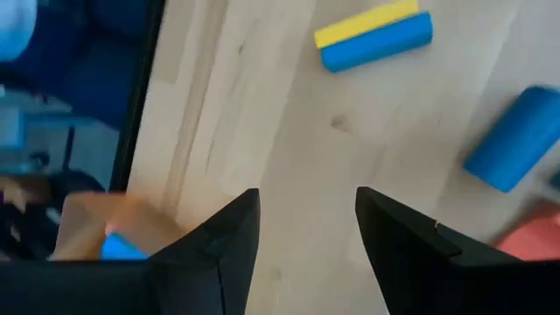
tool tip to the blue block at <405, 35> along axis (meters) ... 0.11
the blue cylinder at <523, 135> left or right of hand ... right
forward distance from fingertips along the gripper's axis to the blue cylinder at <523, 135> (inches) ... 2
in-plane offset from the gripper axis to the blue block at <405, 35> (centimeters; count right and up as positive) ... [8, 7]
